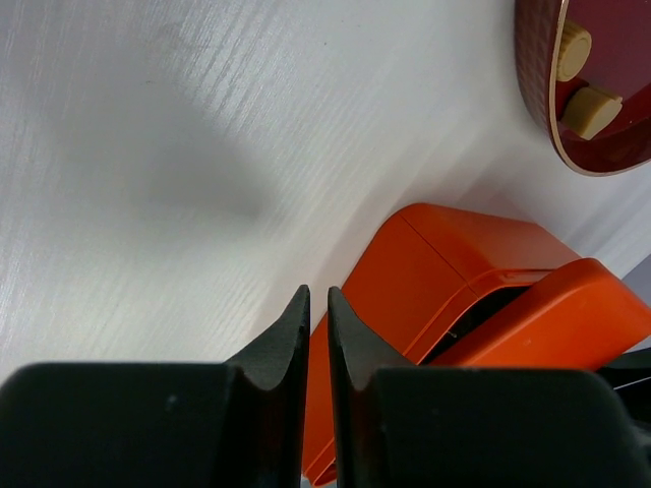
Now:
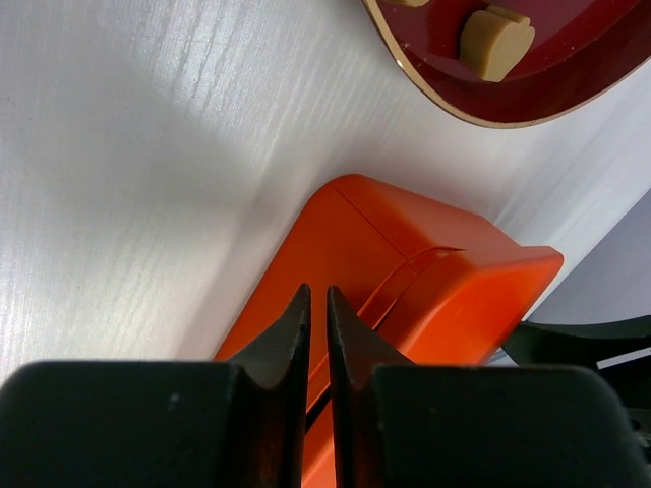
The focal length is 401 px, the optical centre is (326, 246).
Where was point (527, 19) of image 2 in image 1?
[620, 98]
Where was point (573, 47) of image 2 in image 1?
[631, 121]
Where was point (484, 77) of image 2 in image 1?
[582, 136]
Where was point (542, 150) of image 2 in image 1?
[588, 201]
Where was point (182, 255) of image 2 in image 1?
[346, 242]
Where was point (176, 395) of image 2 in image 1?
on the gripper
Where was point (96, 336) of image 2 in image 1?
[267, 299]
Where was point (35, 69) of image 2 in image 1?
[338, 92]
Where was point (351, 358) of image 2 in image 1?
on the gripper
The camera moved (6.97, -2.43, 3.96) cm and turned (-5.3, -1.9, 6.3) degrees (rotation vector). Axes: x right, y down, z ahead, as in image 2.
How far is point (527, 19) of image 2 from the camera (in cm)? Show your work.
In image 1: (620, 98)
Lens distortion: small
Without the rotation = (620, 98) rotated by (5.3, 1.9, -6.3) degrees = (633, 15)
Parallax in x = 633 - 527 = 106 px
Pixels from centre = 633 - 326 = 307 px
Depth = (focal length × move right - pixels from centre × move ahead) / parallax = (401 × 6.97 - 307 × 3.96) / 106 = (2794.97 - 1215.72) / 106 = 1579.25 / 106 = 14.9 cm
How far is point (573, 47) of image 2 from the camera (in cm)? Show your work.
In image 1: (631, 121)
Lens distortion: small
Without the rotation = (631, 121) rotated by (5.3, 1.9, -6.3) degrees = (646, 39)
Parallax in x = 646 - 573 = 73 px
Pixels from centre = 646 - 326 = 320 px
Depth = (focal length × move right - pixels from centre × move ahead) / parallax = (401 × 6.97 - 320 × 3.96) / 73 = (2794.97 - 1267.2) / 73 = 1527.77 / 73 = 20.9 cm
